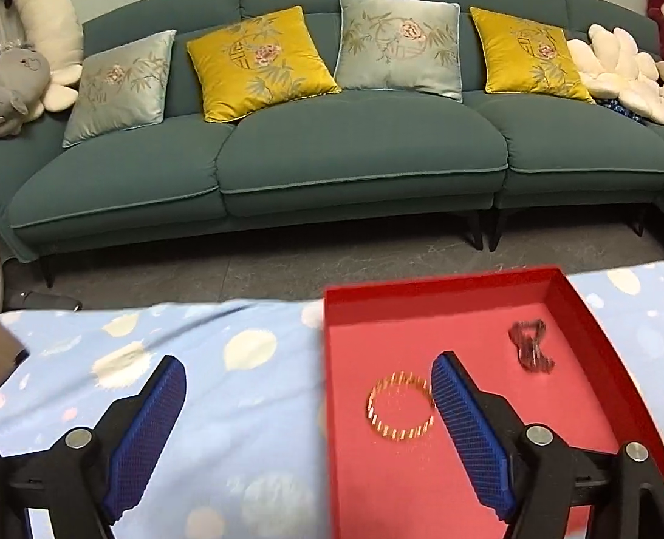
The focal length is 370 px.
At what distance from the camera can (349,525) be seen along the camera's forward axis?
20.8cm

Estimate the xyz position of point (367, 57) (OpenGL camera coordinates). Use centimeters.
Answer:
(12.1, 66.5, -105.2)

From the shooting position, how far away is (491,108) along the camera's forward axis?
0.944m

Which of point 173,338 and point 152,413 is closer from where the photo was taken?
point 152,413

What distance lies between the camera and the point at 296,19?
3.546 feet

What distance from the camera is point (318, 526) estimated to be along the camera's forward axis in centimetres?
21.1

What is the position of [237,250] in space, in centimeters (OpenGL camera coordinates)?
(-29.4, 6.0, -115.5)

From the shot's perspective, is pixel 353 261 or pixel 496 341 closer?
pixel 496 341

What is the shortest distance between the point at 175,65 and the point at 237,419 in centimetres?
126.0

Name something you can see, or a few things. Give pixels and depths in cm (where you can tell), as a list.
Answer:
- teal sofa [339, 158]: 81.0 cm
- silver chain bracelet [530, 345]
- red tray [593, 346]: 27.0 cm
- gold bangle [400, 415]

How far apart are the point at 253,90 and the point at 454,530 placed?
1119mm

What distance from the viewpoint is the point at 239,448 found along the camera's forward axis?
0.259 m

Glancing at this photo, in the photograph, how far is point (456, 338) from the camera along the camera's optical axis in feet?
1.095

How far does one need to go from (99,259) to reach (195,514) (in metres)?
1.229

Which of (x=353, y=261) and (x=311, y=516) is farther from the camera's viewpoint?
(x=353, y=261)

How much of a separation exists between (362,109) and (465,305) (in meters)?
0.746

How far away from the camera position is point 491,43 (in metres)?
1.048

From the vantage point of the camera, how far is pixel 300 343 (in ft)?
1.128
